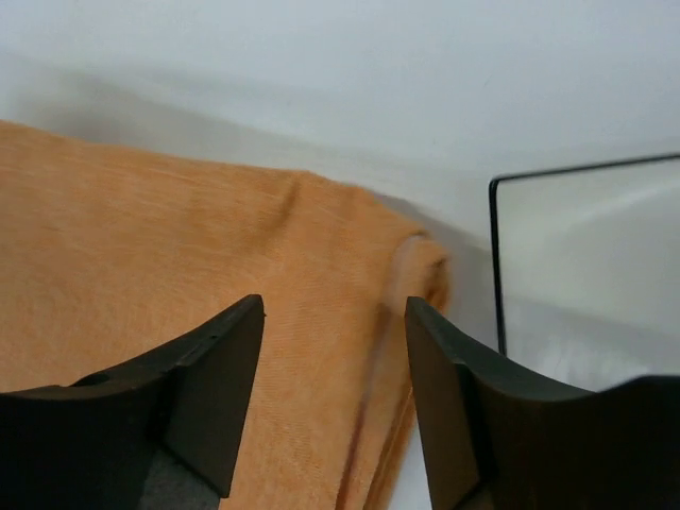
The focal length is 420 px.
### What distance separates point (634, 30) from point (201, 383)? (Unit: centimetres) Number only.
25.8

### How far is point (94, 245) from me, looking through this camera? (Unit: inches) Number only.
11.8

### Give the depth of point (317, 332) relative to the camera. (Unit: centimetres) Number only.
24.5

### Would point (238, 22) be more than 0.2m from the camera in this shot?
Yes.

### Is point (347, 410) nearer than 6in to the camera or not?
No.

